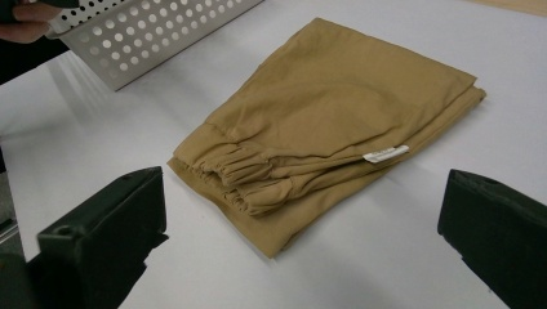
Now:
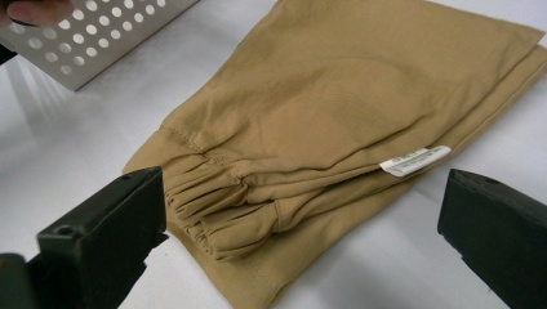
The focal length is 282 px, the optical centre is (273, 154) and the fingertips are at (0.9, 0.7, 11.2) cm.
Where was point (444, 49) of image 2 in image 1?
[411, 83]
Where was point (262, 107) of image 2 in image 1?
[281, 113]
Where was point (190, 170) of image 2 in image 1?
[230, 153]
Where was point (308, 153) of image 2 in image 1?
[314, 147]
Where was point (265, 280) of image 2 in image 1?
[281, 229]
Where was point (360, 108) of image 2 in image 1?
[351, 119]
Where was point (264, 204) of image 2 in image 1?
[282, 179]
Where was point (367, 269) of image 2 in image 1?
[351, 226]
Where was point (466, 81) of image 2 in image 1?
[424, 106]
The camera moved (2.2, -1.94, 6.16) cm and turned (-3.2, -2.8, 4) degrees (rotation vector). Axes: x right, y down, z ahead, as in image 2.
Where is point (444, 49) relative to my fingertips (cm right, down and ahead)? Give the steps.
Match in image 1: (411, 83)
Lens distortion: small
Corrected for the turn = (411, 83) rotated by (3.2, 2.8, -4) degrees = (425, 54)
Parallax in x = 425 - 444 = -19 px
Pixels from centre = 425 - 273 = 152 px
Depth = (focal length * move right - pixels from centre * move ahead) / parallax = (282 * 2.2 - 152 * 6.16) / (-19) = (620.4 - 936.32) / (-19) = -315.92 / (-19) = 16.6 cm
Right of the camera ≈ 10.2 cm
Down from the camera ≈ -6.3 cm
Offset = (right, down, depth) - fingertips = (10.2, -6.3, 16.6) - (0.9, 0.7, 11.2) = (9.3, -7.0, 5.4) cm
If I closed now, would that point be between the fingertips? no
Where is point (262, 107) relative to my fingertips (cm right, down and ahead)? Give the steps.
Match in image 1: (281, 113)
Lens distortion: small
Corrected for the turn = (281, 113) rotated by (3.2, 2.8, -4) degrees = (291, 96)
Parallax in x = 291 - 262 = 29 px
Pixels from centre = 291 - 273 = 18 px
Depth = (focal length * move right - pixels from centre * move ahead) / parallax = (282 * 2.2 - 18 * 6.16) / 29 = (620.4 - 110.88) / 29 = 509.52 / 29 = 17.6 cm
Right of the camera = (x - centre x) * depth / focal length = (262 - 273) * 17.6 / 282 = -0.7 cm
Down from the camera = (y - centre y) * depth / focal length = (107 - 154) * 17.6 / 282 = -2.9 cm
Offset = (right, down, depth) - fingertips = (-0.7, -2.9, 17.6) - (0.9, 0.7, 11.2) = (-1.6, -3.6, 6.4) cm
If I closed now, would that point be between the fingertips? no
